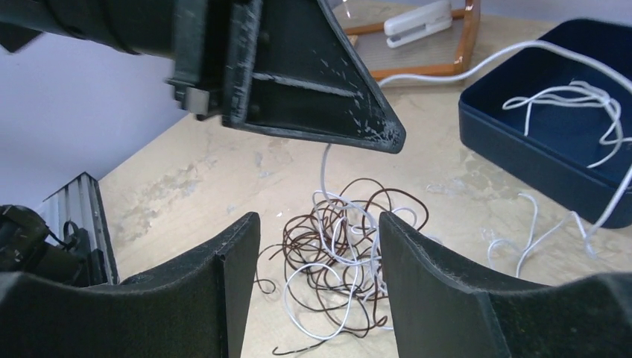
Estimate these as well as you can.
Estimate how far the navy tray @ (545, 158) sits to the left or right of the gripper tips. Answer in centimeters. Right: 19.7cm
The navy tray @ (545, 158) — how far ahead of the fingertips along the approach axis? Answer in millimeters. 111mm
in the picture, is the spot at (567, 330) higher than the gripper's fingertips No
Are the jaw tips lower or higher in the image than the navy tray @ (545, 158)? Lower
